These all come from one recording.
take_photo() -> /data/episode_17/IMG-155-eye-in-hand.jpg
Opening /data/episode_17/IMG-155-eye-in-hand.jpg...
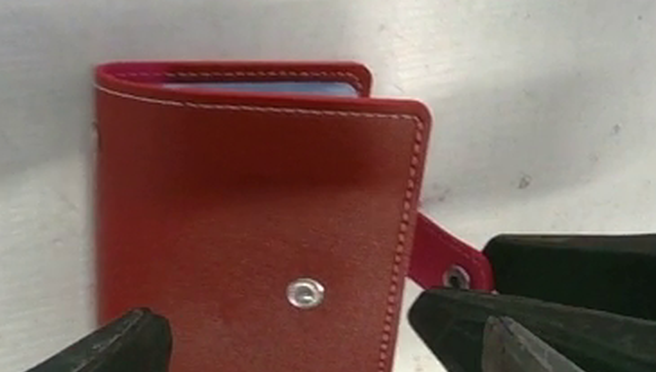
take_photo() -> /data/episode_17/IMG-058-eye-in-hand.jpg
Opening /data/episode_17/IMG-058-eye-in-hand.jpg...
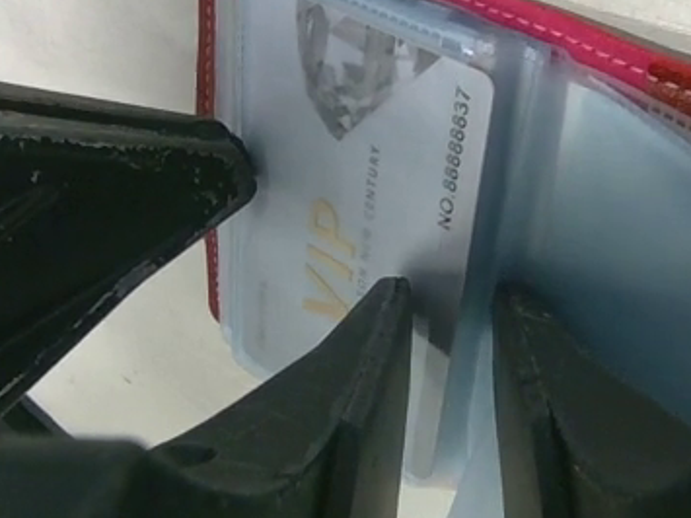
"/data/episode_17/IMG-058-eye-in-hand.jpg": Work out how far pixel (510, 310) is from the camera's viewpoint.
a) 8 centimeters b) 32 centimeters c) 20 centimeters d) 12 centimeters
d
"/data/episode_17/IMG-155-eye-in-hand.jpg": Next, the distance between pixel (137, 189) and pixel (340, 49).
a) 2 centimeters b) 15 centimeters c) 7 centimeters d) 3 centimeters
c
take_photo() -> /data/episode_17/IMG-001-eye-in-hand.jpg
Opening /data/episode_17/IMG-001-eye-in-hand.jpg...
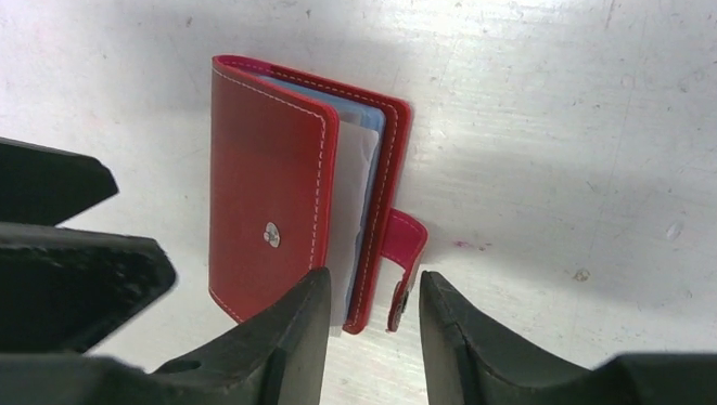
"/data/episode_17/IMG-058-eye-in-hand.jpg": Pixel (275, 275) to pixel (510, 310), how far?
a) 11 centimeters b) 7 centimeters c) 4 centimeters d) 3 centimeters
b
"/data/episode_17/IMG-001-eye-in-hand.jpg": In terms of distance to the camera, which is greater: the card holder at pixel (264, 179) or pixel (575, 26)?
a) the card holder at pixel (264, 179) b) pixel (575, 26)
a
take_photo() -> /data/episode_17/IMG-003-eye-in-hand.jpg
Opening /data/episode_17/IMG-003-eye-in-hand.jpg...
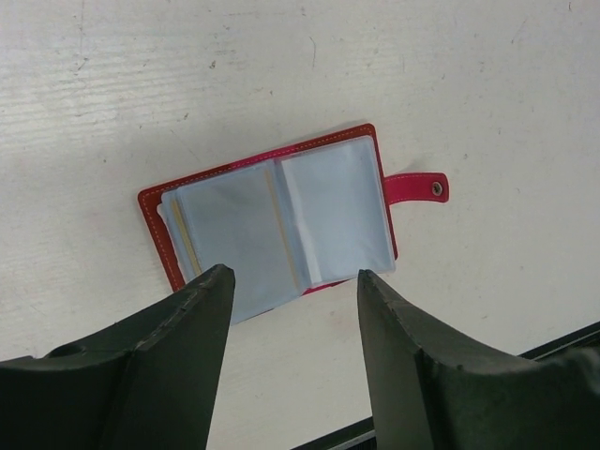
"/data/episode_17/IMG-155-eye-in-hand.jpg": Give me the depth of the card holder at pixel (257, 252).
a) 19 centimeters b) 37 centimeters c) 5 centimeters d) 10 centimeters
a
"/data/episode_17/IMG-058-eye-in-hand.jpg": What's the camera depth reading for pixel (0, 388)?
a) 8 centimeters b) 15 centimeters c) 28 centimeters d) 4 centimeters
b
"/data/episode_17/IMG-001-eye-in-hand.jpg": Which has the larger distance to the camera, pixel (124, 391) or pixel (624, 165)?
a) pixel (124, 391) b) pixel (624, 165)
b
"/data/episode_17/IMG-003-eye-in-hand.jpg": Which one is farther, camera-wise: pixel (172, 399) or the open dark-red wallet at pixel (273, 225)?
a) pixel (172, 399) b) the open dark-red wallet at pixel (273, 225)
b
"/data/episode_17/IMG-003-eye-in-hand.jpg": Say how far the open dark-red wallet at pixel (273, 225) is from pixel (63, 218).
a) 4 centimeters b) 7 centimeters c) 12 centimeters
c
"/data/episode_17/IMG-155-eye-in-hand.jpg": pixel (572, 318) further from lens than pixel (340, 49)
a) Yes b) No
b
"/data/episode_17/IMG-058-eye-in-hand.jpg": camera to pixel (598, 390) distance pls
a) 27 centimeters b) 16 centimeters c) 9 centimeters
c
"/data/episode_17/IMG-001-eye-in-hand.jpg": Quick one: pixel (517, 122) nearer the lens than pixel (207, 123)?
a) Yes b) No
a
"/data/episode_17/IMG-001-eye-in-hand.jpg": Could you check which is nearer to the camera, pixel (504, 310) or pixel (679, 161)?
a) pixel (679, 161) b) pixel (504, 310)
a
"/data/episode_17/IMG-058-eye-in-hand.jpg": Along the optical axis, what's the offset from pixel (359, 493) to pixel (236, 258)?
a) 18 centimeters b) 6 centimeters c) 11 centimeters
c
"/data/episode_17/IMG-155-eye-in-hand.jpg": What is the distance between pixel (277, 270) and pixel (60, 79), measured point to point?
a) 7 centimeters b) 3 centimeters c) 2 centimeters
a
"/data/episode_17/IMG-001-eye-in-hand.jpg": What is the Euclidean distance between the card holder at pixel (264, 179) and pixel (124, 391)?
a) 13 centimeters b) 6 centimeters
a
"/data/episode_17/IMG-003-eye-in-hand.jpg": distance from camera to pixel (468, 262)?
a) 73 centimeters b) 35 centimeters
b
